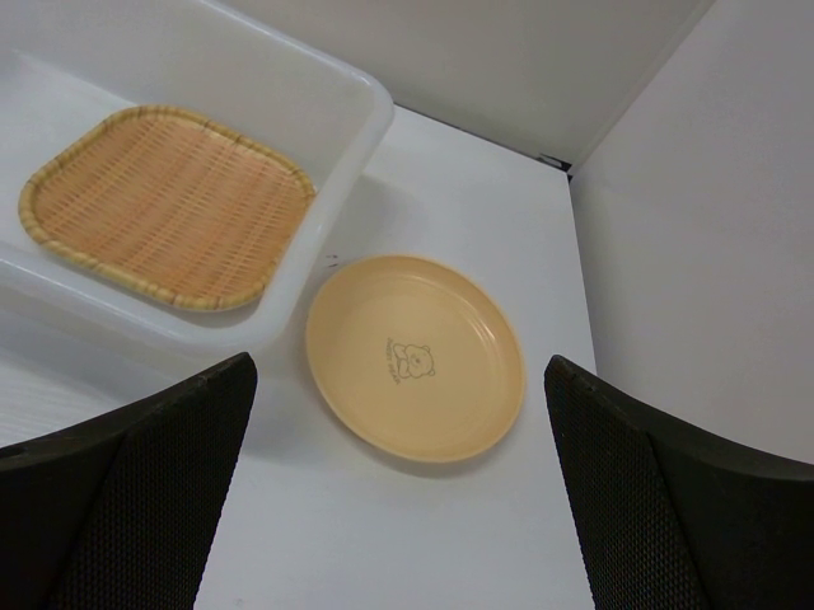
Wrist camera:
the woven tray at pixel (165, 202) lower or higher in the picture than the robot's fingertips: higher
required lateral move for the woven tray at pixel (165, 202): left
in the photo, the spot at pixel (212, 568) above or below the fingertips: below
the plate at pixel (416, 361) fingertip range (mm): 291
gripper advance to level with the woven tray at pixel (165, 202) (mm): 255
